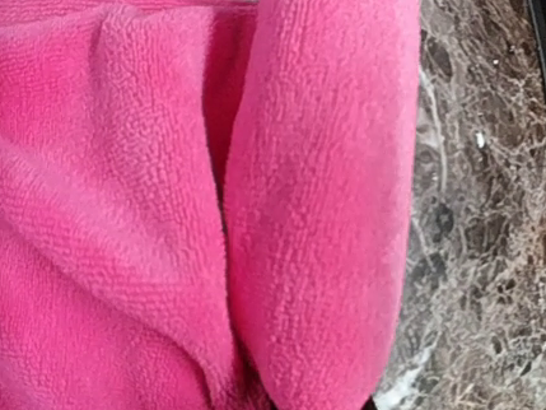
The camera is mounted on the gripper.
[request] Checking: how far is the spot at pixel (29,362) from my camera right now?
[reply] 9.0 cm
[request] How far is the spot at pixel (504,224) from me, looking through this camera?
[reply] 14.1 cm
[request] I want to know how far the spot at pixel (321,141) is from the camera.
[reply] 7.9 cm
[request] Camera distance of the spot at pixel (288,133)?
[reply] 8.0 cm
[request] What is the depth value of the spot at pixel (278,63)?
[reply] 8.0 cm
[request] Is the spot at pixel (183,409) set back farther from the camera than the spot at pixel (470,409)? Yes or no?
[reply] no
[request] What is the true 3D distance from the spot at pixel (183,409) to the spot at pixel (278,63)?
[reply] 7.9 cm
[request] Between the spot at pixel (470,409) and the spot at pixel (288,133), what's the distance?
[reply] 12.3 cm
